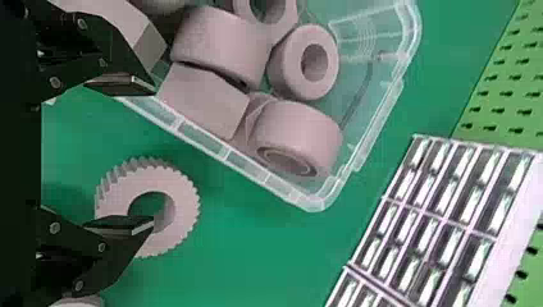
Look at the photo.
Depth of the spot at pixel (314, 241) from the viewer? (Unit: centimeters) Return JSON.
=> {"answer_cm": 52.6}
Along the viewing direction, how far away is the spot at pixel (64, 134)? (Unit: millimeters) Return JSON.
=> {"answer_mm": 289}
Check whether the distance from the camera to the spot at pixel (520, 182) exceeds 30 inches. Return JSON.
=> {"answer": false}
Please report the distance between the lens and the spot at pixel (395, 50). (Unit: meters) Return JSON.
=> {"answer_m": 0.355}
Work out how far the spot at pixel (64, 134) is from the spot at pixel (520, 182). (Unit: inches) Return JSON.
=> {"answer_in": 25.6}
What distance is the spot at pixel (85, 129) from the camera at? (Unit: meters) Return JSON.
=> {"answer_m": 0.298}
